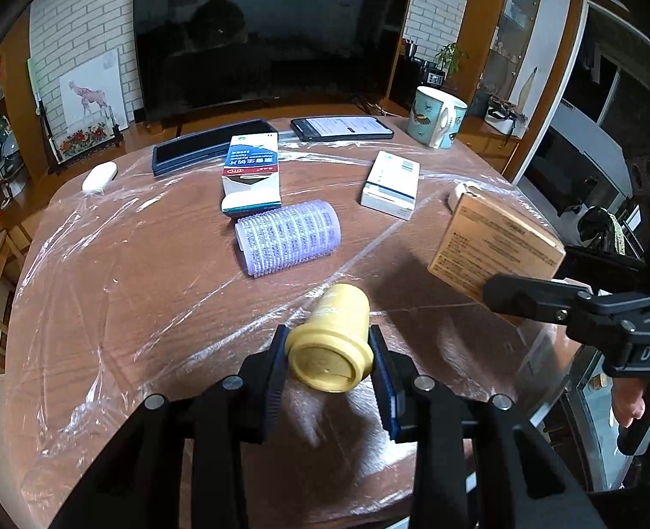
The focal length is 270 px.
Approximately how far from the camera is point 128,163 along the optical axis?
0.267 metres

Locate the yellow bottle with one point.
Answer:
[334,339]

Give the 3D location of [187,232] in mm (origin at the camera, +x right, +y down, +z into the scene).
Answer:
(-119, -28, 207)

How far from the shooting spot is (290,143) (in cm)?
30.7

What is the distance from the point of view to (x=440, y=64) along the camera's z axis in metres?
1.296

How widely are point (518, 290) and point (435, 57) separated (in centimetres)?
202.7

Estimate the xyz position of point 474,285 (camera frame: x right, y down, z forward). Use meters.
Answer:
(0.074, 0.010, 0.116)

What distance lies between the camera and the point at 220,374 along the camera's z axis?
0.143 meters

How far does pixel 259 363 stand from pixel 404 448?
0.109 m

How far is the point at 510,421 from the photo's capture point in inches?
2.06

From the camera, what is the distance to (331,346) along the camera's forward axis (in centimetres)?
9.2

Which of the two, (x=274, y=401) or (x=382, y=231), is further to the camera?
(x=382, y=231)

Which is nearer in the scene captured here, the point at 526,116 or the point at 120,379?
the point at 120,379

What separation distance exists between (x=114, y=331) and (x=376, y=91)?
59.82 inches

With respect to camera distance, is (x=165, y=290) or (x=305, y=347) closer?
(x=305, y=347)

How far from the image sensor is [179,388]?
132mm

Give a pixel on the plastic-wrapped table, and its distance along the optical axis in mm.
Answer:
[136,292], 167 mm

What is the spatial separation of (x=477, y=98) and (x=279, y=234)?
7.511 ft

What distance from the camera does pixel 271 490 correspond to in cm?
10.4

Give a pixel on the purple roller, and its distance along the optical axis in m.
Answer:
(289,238), 0.177 m
